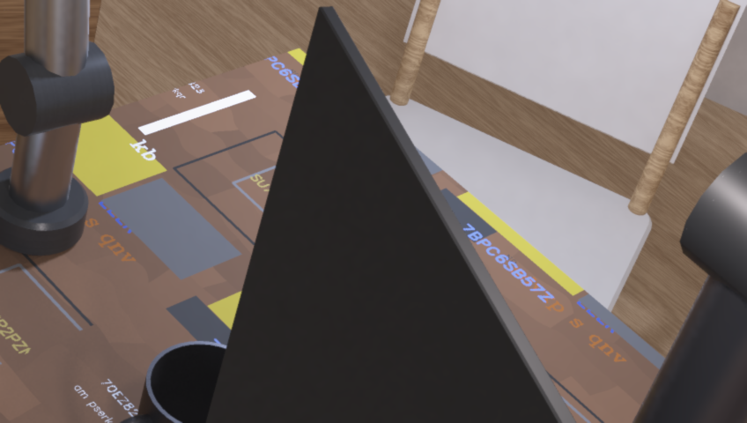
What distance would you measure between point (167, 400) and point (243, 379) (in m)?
0.25

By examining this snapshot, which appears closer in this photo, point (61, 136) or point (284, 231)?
point (284, 231)

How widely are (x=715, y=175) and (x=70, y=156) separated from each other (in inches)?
88.03

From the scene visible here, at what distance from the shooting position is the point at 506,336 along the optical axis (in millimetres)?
723

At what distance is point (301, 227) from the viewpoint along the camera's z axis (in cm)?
91.7

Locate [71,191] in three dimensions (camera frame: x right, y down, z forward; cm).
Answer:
(-24.8, -1.6, 140.2)

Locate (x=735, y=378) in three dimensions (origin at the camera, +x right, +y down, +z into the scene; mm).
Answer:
(183, 84, 861)

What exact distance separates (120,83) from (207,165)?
5.415 ft

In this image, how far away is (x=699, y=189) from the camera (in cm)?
334.0

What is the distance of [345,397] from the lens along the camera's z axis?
2.878 ft

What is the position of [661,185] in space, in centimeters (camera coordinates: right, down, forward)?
(56.0, -5.0, 331.7)

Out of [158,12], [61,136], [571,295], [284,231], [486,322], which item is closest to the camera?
[486,322]

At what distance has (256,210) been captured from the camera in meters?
1.50

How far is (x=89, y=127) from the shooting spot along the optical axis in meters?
1.53

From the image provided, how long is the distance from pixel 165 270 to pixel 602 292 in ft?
3.26

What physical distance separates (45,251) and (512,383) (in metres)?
0.73

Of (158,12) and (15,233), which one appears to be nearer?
(15,233)

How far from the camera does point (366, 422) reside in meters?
0.86

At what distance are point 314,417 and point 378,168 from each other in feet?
0.53

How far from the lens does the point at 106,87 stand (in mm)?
1316

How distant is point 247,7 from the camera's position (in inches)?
135.13

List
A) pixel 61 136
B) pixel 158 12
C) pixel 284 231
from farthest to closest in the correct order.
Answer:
pixel 158 12, pixel 61 136, pixel 284 231

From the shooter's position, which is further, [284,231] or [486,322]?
[284,231]
